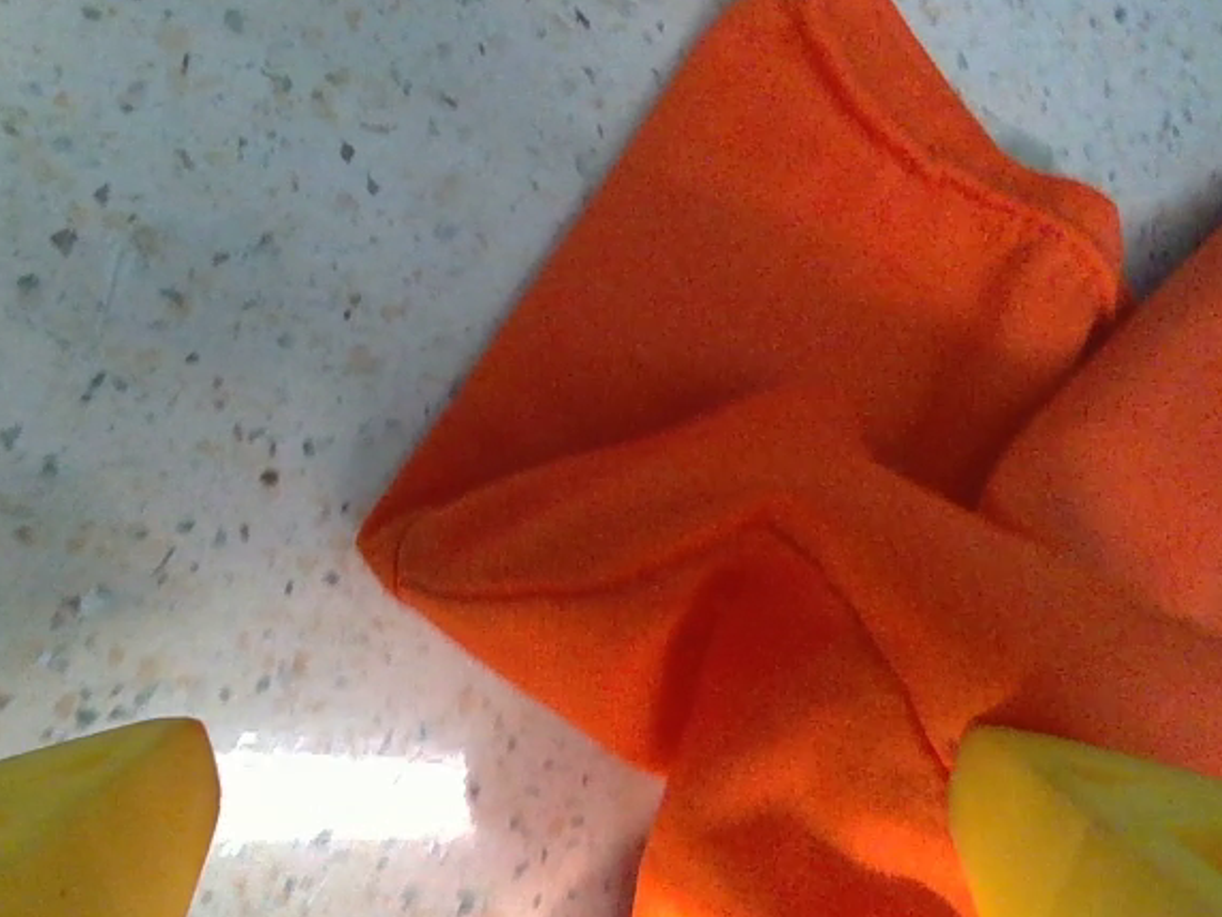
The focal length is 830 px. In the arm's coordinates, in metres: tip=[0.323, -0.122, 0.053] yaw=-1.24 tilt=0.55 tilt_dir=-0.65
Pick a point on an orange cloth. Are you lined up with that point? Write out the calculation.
Orange cloth: at (684, 507)
Spot straight below the gripper: (494, 678)
Error right in the image: about 0.025 m
Error up in the image: about 0.024 m
Image right, in the arm's axes = (cos(yaw), sin(yaw)) = (cos(-1.24), sin(-1.24)) = (0.325, -0.946)
Image up, in the arm's axes = (-sin(yaw), cos(yaw)) = (0.946, 0.325)
Move = error right * image right + error up * image up = 0.025 * (0.325, -0.946) + 0.024 * (0.946, 0.325) = (0.031, -0.016) m
Target = tip + move = (0.323, -0.122) + (0.031, -0.016) = (0.354, -0.138) m
Length of the move = sqrt(0.031^2 + (-0.016)^2) = 0.035 m
Lined up (within 0.02 m)? 0.035 >= 0.02, so no
